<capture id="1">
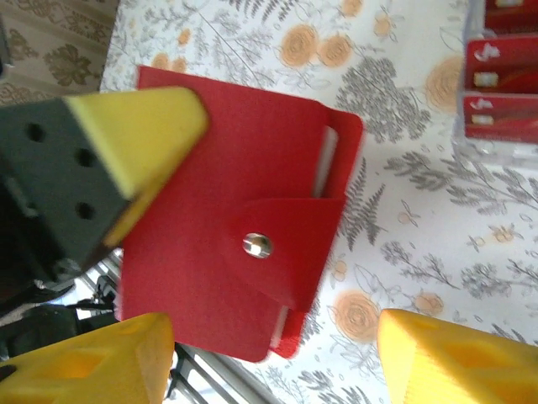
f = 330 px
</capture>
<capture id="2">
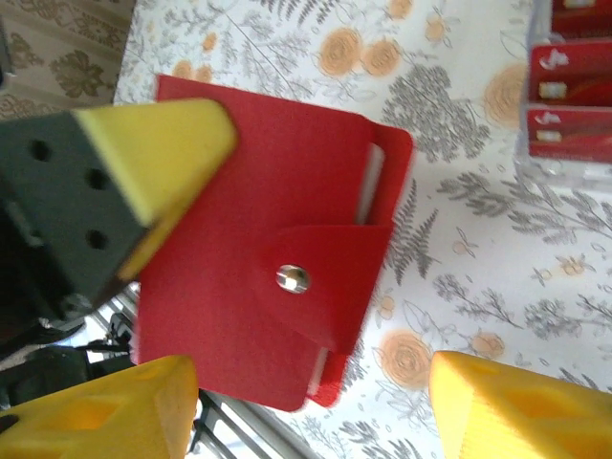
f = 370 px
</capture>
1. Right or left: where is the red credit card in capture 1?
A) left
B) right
B)
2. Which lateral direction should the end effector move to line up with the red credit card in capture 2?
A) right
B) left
A)
